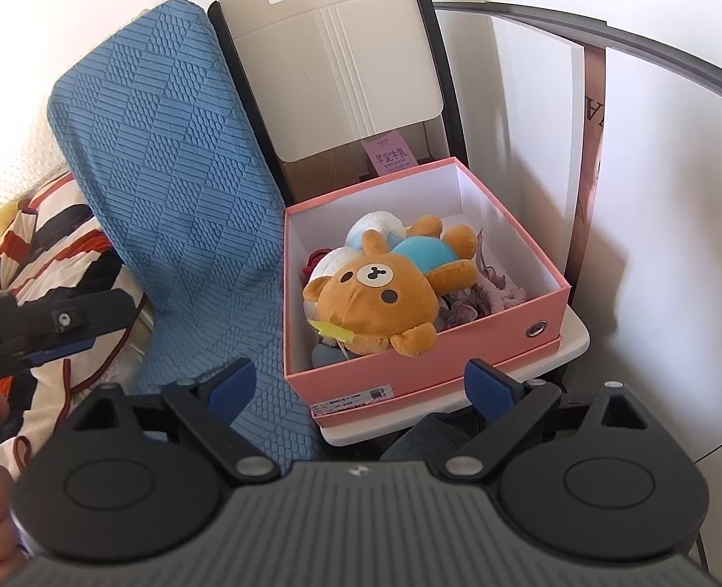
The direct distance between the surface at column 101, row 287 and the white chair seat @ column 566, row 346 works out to 0.769 meters.
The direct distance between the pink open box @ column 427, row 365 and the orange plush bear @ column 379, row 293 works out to 0.098 meters.
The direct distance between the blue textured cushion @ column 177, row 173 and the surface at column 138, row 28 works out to 0.242 meters.
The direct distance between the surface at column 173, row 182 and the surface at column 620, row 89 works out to 0.604 meters.
